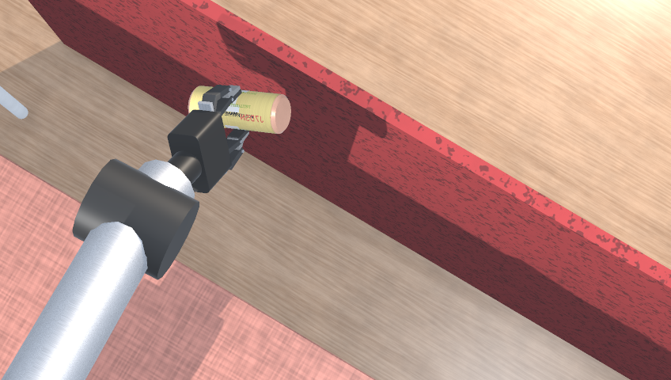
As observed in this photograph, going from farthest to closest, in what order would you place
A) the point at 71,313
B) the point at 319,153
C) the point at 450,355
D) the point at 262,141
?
1. the point at 450,355
2. the point at 262,141
3. the point at 319,153
4. the point at 71,313

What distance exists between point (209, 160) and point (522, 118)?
1.335m

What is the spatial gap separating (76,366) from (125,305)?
0.342ft

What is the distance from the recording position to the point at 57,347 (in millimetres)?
1438

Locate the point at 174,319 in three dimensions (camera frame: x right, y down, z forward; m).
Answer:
(-0.237, 0.190, 1.936)

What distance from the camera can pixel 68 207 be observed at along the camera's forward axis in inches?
77.02

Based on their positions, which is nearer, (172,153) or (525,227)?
(172,153)

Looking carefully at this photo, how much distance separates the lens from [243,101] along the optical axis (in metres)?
1.748

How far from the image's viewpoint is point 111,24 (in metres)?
2.216

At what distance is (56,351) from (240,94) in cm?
47.7

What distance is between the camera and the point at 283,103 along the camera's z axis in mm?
1747

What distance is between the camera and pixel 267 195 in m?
2.850

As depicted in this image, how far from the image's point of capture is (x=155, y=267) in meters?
1.545

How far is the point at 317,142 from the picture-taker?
2166 mm

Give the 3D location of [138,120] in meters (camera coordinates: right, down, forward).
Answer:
(-0.430, -0.151, 2.869)

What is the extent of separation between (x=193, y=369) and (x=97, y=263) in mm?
468

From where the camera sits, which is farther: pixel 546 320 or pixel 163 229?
pixel 546 320

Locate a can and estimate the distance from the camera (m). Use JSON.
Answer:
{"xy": [252, 111], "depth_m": 1.739}
